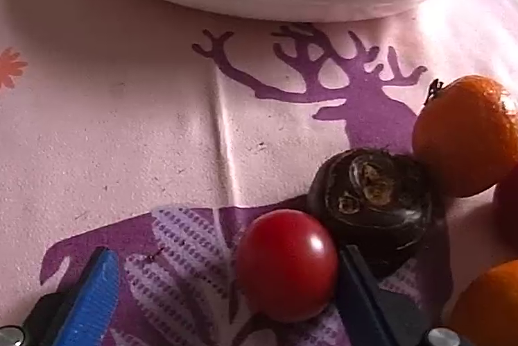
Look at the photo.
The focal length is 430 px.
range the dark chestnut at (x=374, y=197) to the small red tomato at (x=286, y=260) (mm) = 37
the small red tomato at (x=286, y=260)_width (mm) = 27
